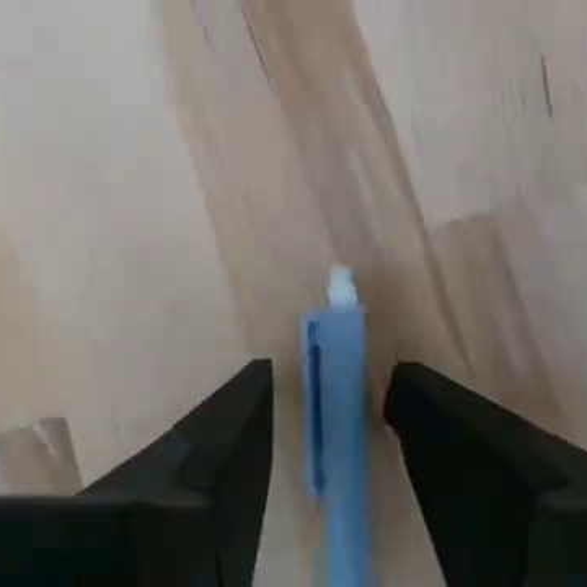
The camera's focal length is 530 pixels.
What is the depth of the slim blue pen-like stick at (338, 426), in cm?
11.1
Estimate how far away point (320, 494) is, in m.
0.114
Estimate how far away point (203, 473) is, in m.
0.061
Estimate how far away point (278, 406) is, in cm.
11.4
